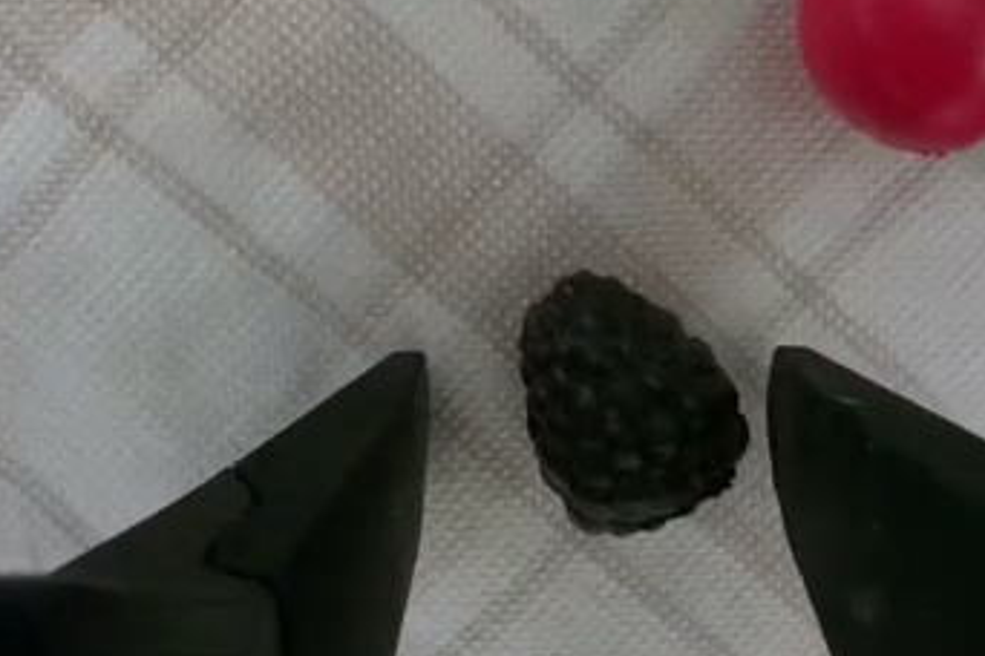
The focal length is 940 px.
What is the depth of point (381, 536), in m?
0.087
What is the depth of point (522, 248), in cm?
10.8
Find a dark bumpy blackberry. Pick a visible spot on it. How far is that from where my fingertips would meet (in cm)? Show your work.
Where the fingertips would meet: pixel (576, 391), depth ~ 11.0 cm
Dark bumpy blackberry: pixel (637, 424), depth ~ 9.5 cm
Forward = object depth - fingertip depth = 9.5 - 11.0 = -1.5 cm
Right of the fingertips ~ 0.5 cm
Down from the fingertips ~ 0.1 cm
Straight-line distance = sqrt(forward**2 + right**2 + down**2) = sqrt((-1.5)**2 + 0.5**2 + 0.1**2) = 1.6 cm
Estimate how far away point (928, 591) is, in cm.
7.1
